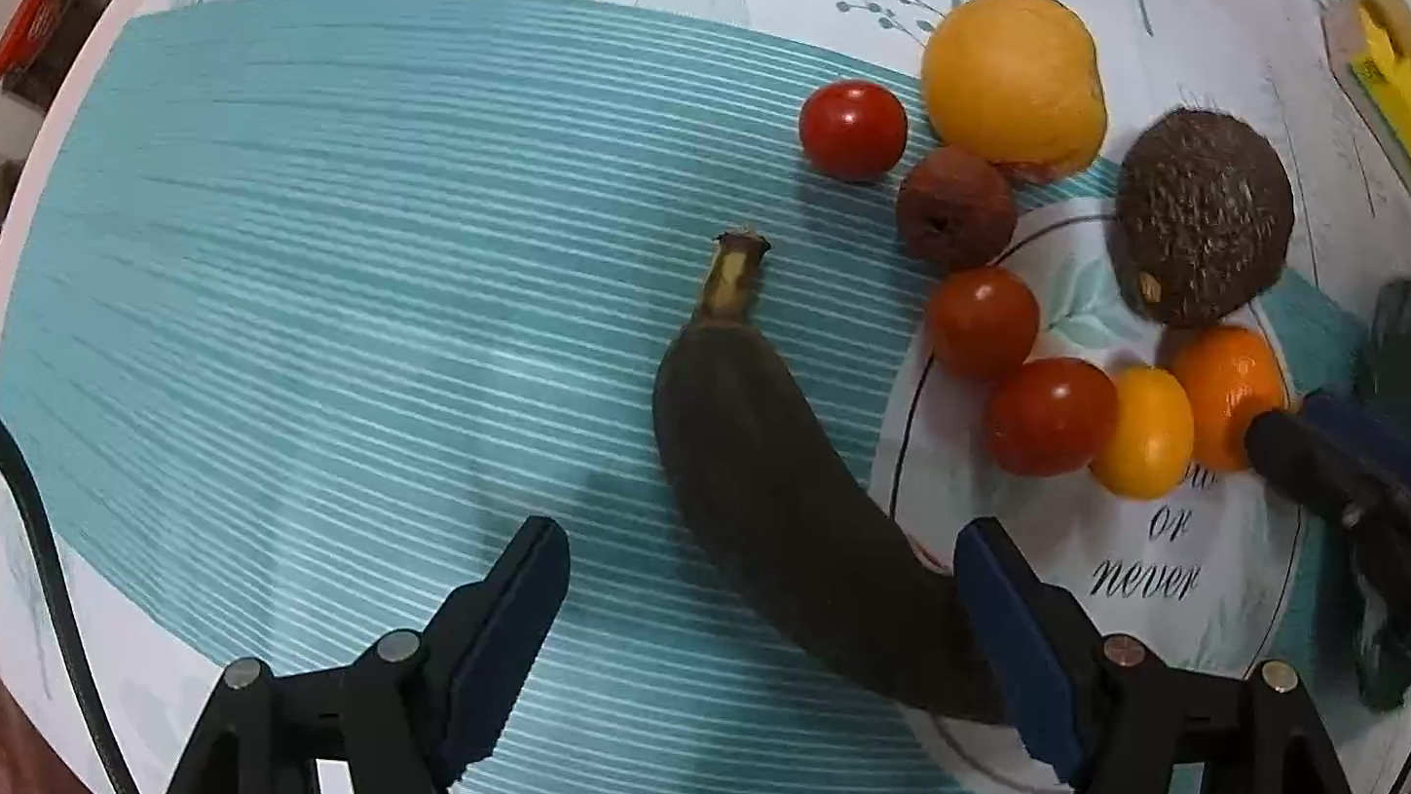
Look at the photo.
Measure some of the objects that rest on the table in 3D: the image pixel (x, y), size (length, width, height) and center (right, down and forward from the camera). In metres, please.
red cherry tomato: [1052, 416], [0.030, 0.025, 0.026], [0.074, 0.006, 0.121] m
red cherry tomato: [851, 130], [0.023, 0.019, 0.024], [0.032, -0.059, 0.127] m
brown wrinkled fruit: [955, 210], [0.025, 0.024, 0.025], [0.054, -0.041, 0.126] m
red cherry tomato: [983, 322], [0.022, 0.022, 0.021], [0.060, -0.015, 0.125] m

